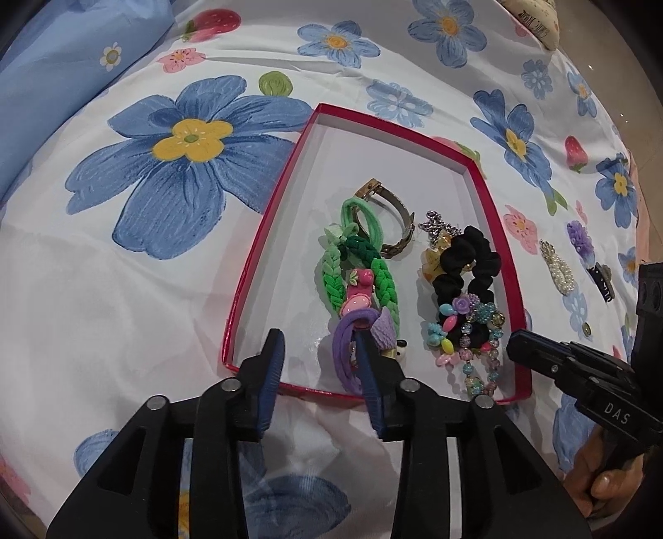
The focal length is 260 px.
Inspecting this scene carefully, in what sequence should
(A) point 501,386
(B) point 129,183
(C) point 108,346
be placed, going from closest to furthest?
(C) point 108,346, (A) point 501,386, (B) point 129,183

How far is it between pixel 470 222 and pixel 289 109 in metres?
0.244

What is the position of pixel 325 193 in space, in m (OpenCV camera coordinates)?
(0.005, -0.068, 0.210)

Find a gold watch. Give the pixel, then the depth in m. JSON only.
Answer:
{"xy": [393, 224], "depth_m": 0.211}

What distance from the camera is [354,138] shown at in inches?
10.38

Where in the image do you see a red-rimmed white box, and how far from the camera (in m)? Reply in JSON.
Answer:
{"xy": [493, 232], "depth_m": 0.216}

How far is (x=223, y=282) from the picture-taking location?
0.152m

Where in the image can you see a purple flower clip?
[580, 240]

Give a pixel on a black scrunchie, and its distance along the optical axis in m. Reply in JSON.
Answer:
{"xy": [468, 265], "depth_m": 0.163}

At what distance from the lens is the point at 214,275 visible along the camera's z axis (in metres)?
0.152

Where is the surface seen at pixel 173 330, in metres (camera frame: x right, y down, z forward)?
(-0.082, 0.032, 0.125)

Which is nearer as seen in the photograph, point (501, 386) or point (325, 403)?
point (325, 403)

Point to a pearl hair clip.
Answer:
(557, 265)

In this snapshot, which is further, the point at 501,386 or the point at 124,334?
the point at 501,386

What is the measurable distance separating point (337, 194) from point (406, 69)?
35.3cm

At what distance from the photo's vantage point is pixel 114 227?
0.149 m

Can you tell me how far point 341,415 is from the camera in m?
0.122

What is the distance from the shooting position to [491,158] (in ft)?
1.057

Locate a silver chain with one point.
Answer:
(435, 226)

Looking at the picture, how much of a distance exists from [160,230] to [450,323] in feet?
0.695

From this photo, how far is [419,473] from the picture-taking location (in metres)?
0.043

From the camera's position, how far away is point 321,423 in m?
0.115

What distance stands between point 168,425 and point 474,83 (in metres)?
0.631
